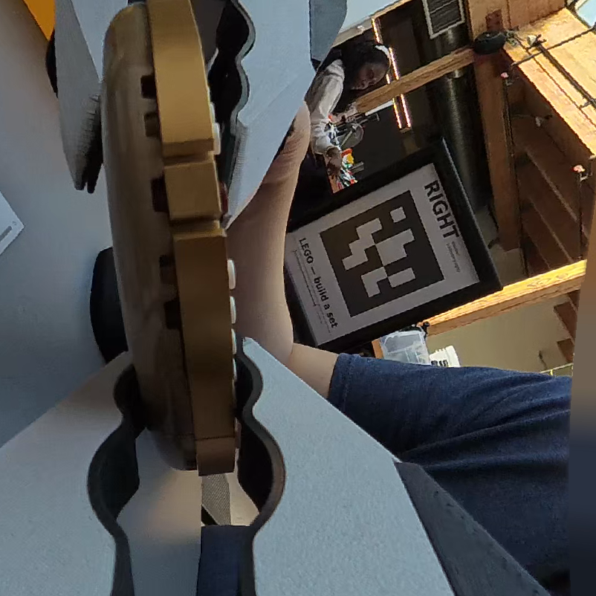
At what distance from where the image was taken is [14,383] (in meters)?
0.302

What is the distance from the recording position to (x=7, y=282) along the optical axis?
331 mm

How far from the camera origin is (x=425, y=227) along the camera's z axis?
39.81 inches

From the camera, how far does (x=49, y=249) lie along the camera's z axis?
39.1 centimetres

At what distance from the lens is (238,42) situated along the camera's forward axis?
20.1 centimetres

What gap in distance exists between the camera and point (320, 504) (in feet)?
0.278

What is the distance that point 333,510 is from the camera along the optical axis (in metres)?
0.084

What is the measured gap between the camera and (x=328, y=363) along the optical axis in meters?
0.511
